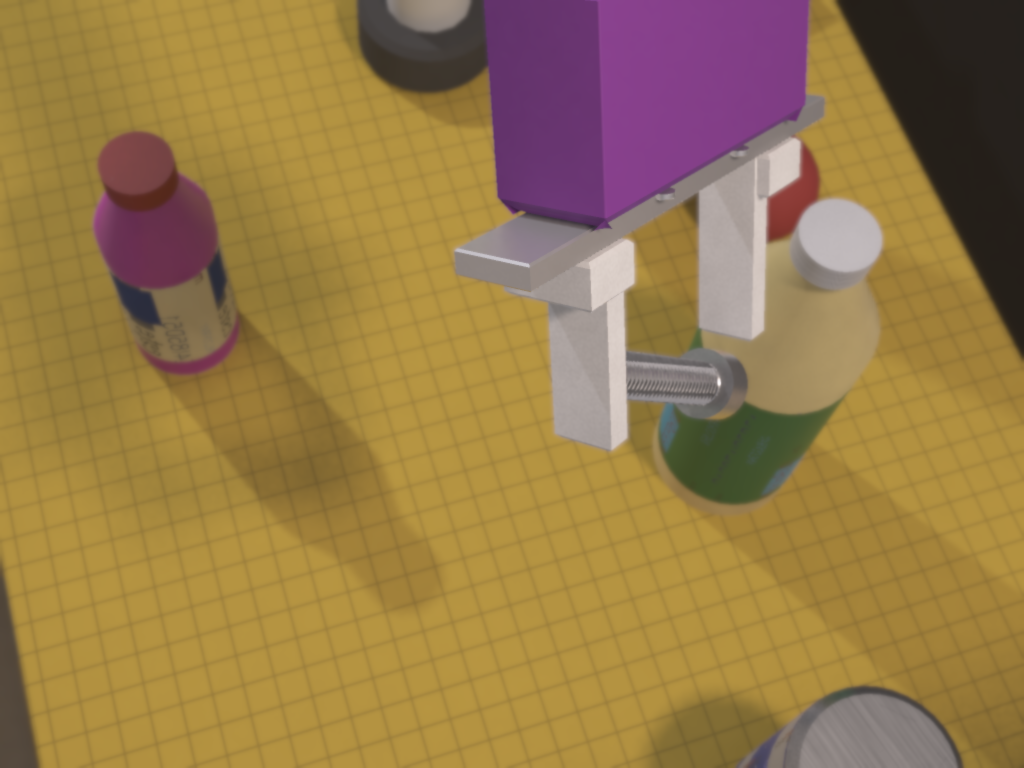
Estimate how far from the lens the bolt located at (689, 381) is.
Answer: Somewhere near 34 cm.
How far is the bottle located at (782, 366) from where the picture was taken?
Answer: It's about 52 cm away.
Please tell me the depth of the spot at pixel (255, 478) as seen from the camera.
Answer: Somewhere near 65 cm.
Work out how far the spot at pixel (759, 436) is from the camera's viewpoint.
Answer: I'd say 57 cm.
